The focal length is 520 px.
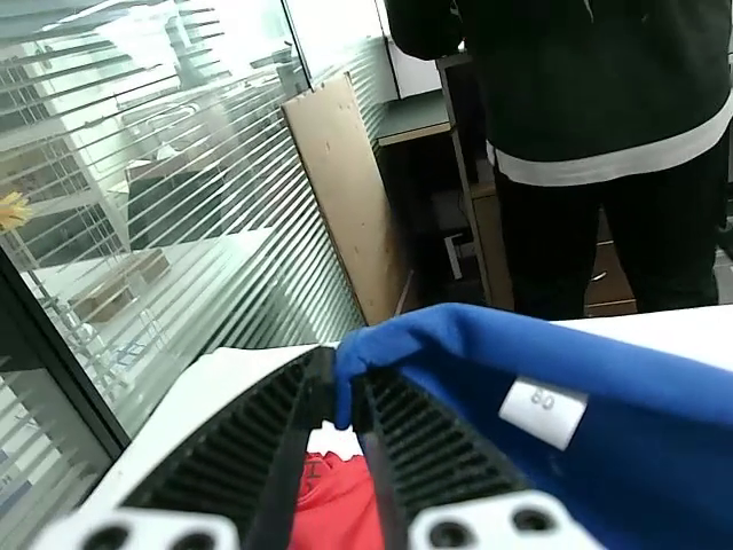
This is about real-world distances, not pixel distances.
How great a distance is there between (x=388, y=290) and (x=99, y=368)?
40.46 inches

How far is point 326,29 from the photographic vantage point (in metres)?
1.652

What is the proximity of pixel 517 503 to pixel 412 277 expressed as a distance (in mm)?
1749

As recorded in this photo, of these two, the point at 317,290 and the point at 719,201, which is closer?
the point at 719,201

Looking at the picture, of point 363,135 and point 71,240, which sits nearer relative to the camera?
point 71,240

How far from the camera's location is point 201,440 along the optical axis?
3.62 inches

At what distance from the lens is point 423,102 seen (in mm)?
1954

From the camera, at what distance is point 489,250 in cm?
142.2

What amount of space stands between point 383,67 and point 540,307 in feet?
4.510

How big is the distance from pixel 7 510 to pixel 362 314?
102.3 centimetres

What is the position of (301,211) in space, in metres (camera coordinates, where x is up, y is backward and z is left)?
(0.160, -1.309, 0.163)

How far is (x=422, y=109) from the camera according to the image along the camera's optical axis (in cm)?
186.7

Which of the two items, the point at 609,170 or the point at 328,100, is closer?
the point at 609,170

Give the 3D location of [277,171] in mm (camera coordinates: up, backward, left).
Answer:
(248, -1238, 211)

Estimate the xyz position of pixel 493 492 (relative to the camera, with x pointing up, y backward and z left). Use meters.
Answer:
(-0.035, -0.083, -0.020)

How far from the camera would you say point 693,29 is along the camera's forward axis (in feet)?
2.298

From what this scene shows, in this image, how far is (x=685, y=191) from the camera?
0.857 meters

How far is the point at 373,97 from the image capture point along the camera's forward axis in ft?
6.315

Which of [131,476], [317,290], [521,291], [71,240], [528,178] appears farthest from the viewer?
[317,290]

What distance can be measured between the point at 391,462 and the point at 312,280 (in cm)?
121.6

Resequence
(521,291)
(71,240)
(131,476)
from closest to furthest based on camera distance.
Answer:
1. (131,476)
2. (71,240)
3. (521,291)

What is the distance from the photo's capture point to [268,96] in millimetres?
1259

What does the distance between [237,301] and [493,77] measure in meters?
0.609
